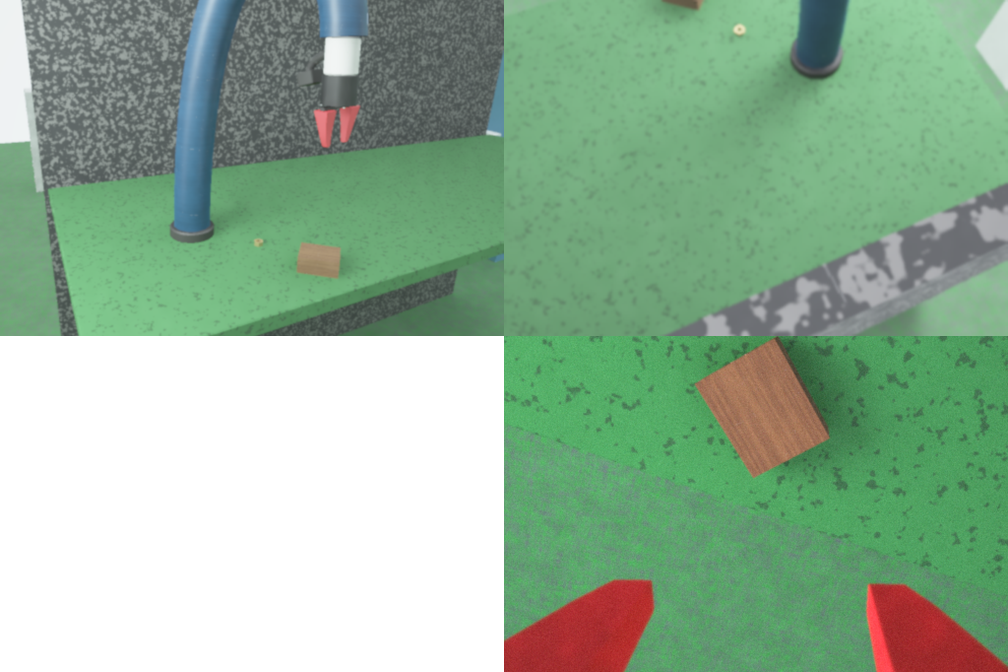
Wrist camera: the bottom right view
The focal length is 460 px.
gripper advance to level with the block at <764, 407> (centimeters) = 19.4
